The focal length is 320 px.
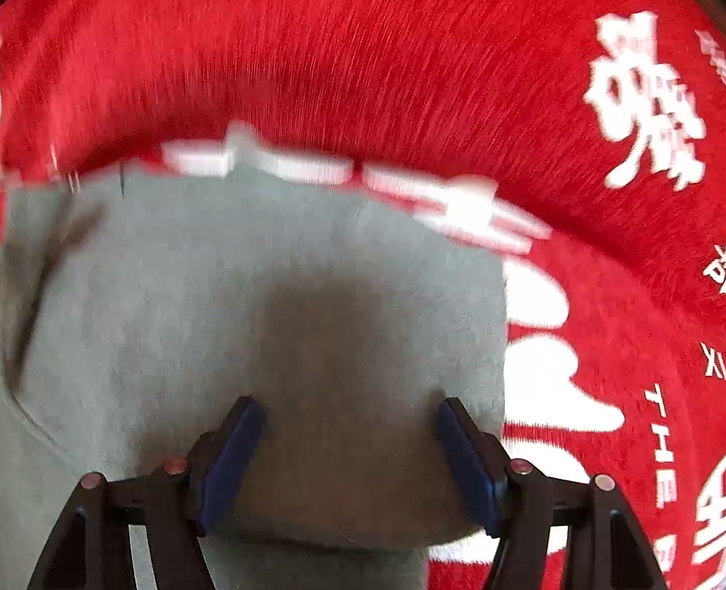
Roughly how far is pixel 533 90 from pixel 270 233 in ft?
0.635

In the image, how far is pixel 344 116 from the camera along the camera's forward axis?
187 mm

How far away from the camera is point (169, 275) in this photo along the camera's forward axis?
14.3cm

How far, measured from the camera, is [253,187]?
20.9cm

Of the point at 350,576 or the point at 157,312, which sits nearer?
the point at 350,576

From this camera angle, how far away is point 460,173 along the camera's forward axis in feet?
0.748

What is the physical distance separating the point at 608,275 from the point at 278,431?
0.309m

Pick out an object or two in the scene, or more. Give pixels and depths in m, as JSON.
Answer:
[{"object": "red cloth", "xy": [613, 332], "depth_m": 0.182}, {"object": "sweater", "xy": [176, 306], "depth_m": 0.132}]

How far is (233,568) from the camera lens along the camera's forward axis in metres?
0.071

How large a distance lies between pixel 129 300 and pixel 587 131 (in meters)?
0.309

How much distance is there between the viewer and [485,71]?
14.9 cm

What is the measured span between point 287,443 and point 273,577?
2.05 inches

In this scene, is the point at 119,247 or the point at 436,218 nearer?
the point at 119,247

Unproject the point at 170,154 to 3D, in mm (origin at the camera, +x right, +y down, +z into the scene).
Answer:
(-173, -133, 231)

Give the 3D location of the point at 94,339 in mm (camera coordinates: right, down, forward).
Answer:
(-131, 18, 112)

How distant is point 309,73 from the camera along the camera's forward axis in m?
0.160

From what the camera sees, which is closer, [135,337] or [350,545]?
[350,545]

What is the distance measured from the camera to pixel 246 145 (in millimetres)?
226
